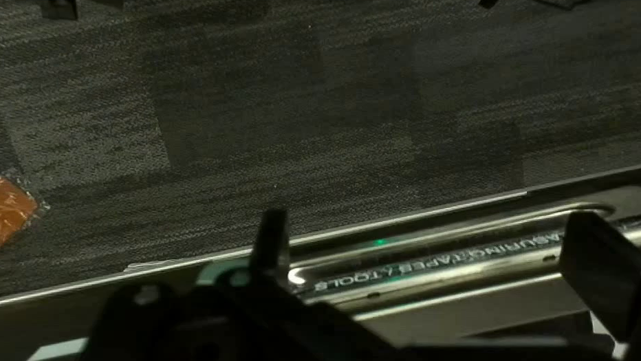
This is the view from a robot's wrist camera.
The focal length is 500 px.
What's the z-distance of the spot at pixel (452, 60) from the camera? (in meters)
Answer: 0.979 m.
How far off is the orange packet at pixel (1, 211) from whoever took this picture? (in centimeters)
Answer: 103.2 cm.
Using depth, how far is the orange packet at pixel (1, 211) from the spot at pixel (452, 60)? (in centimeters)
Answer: 94.5 cm.
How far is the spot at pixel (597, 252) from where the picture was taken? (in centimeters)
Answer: 13.7 cm.
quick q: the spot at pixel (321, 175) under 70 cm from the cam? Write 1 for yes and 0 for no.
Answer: 0
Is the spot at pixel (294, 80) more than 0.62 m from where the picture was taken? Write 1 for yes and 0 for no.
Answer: 1
